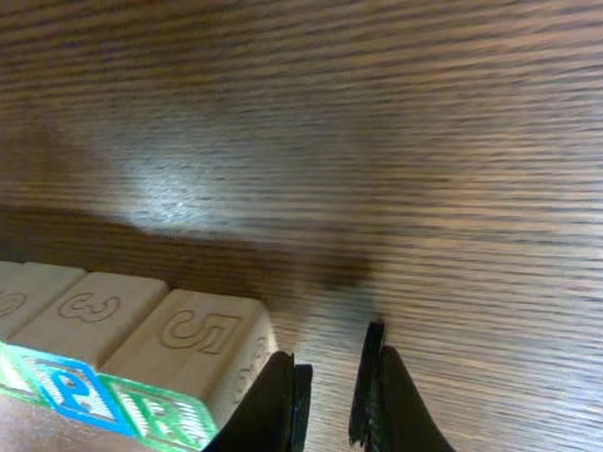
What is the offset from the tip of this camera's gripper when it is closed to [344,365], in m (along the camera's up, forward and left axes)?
(-0.003, 0.014, -0.011)

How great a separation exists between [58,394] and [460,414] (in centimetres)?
10.7

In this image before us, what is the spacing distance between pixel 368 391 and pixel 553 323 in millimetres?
39

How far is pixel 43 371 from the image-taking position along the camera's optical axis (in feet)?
0.345

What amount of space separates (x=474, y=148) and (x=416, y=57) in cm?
1.8

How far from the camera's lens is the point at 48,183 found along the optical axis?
11.2 centimetres

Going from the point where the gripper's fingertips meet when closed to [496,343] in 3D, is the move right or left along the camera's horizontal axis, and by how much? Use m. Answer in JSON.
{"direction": "right", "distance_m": 0.041}

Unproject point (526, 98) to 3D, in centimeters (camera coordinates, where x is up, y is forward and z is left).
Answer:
(1.9, 6.1, -3.4)

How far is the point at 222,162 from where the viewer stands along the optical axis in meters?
0.088

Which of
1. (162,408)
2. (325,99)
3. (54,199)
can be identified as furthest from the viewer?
(54,199)

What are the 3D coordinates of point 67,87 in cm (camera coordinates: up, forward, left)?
(3.1, 9.1, 5.3)

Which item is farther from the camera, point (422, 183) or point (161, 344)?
point (161, 344)

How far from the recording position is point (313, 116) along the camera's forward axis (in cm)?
7.5

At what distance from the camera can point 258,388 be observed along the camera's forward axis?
69 mm

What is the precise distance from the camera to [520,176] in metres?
0.067

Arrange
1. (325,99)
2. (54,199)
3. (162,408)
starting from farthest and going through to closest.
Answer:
1. (54,199)
2. (162,408)
3. (325,99)

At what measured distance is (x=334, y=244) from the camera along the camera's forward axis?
8.9cm

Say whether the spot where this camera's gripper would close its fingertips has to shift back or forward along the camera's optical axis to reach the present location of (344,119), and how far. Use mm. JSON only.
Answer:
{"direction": "back", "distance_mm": 22}

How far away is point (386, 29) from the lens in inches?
2.47

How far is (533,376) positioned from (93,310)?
0.110 m

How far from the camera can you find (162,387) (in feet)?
0.288

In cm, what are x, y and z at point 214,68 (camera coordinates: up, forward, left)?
(3.0, 7.6, 1.6)

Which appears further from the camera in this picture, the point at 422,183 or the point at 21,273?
the point at 21,273

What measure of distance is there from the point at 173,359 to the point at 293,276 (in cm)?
3.3

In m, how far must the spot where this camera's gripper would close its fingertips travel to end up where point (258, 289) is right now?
0.024

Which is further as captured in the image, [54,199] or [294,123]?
[54,199]

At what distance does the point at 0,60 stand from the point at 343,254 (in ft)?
0.298
